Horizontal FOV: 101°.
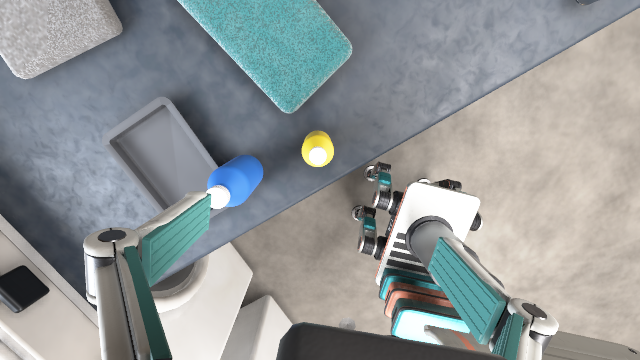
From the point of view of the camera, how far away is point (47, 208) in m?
0.724

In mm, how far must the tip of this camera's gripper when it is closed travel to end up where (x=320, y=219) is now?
1504

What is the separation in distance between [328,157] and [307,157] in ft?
0.144

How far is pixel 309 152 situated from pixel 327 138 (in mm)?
54

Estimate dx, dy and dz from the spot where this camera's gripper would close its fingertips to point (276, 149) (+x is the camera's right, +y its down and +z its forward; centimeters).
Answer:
(-11.5, -11.2, 51.7)

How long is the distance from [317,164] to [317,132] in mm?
127

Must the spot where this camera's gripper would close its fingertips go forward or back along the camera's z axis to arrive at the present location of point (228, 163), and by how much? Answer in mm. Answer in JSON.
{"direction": "forward", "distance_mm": 406}

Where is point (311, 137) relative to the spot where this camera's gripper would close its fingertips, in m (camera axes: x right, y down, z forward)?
(-0.020, -0.122, 0.386)

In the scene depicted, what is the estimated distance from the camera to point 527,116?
1.502 m

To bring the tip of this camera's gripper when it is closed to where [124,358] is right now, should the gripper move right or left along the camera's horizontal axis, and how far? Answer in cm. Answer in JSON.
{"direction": "left", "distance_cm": 5.2}

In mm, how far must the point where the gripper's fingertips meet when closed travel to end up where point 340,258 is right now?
1639

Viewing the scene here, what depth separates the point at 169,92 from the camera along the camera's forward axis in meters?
0.648

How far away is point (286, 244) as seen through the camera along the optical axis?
170.1 centimetres

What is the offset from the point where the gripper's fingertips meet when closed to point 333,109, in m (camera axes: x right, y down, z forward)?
(0.031, -0.209, 0.492)

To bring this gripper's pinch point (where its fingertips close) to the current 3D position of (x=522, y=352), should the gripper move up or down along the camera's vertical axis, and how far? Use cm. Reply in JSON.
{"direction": "down", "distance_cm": 2.4}

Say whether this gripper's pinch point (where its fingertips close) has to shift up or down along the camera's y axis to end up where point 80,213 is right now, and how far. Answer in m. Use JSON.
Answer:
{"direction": "down", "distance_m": 0.059}

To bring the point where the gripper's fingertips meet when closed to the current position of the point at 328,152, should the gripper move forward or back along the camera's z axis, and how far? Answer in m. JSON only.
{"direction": "forward", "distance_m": 0.377}

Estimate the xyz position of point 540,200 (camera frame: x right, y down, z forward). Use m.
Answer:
(1.364, 0.127, 1.637)

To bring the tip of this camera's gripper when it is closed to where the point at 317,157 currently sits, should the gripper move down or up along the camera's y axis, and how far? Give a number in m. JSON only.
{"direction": "up", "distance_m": 0.077}

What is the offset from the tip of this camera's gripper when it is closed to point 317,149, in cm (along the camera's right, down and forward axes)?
(-0.7, -9.2, 33.7)
